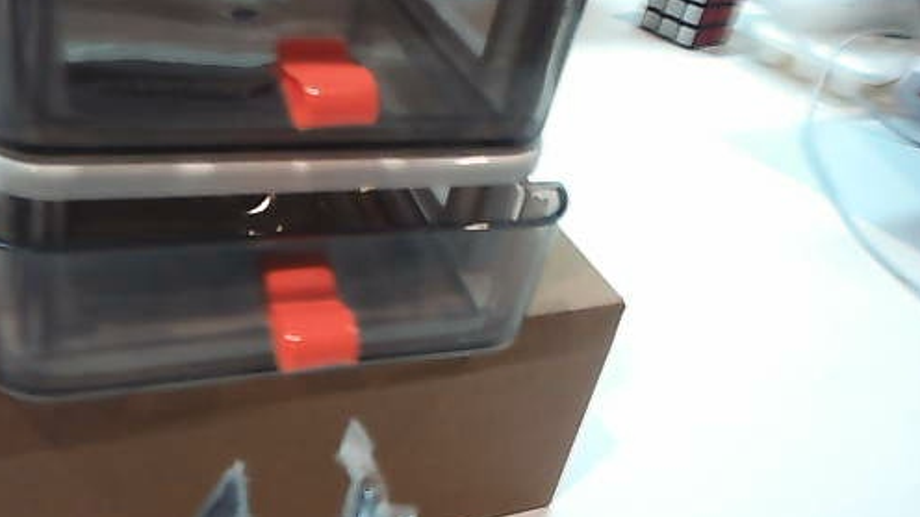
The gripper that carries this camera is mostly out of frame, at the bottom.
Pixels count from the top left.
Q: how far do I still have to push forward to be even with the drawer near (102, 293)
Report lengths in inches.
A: ~3.5 inches
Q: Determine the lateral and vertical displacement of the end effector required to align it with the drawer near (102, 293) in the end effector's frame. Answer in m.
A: 0.054 metres to the left / 0.036 metres down
